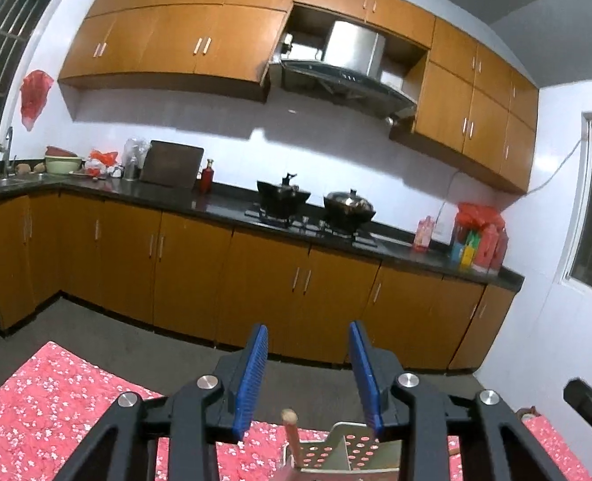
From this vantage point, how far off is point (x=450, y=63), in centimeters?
132.0 cm.
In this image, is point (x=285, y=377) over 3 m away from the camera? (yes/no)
No.
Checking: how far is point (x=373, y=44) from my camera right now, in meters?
1.347 m.
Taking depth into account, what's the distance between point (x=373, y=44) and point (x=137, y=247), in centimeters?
179.9 cm.
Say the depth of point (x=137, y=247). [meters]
1.269 m.
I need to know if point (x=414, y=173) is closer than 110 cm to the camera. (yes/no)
No.
